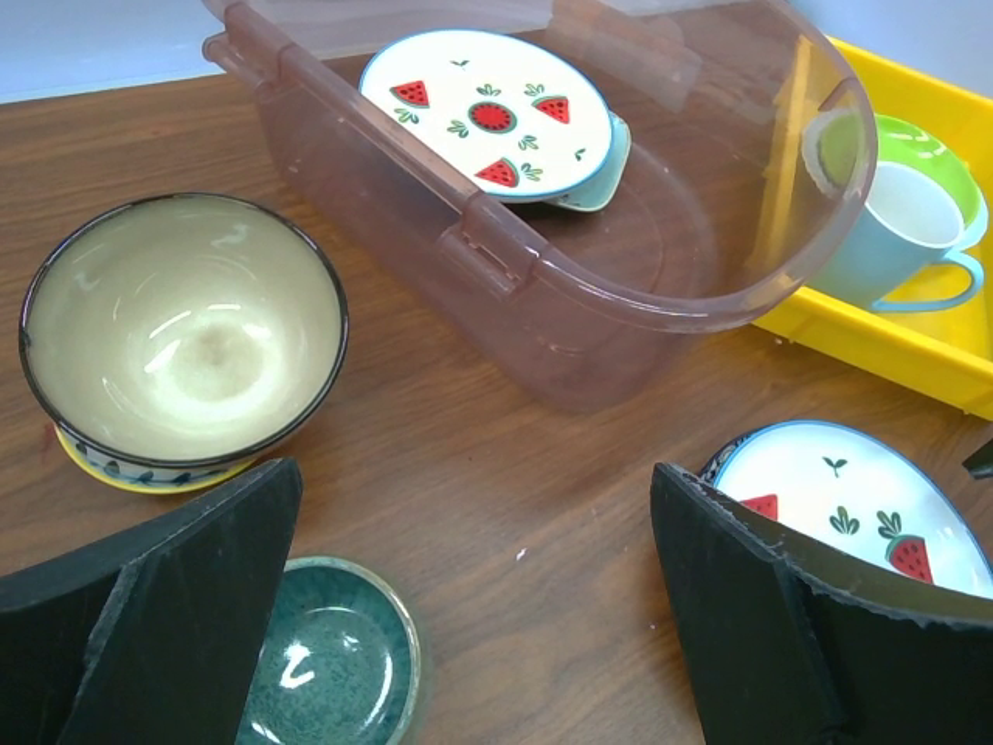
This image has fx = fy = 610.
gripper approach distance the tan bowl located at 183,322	14.0cm
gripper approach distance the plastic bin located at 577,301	13.1cm
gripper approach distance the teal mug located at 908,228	28.6cm
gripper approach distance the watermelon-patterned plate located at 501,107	42.3cm
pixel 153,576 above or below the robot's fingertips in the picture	below
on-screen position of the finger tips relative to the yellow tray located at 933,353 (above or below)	below
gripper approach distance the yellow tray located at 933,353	21.4cm
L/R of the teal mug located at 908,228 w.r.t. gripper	right
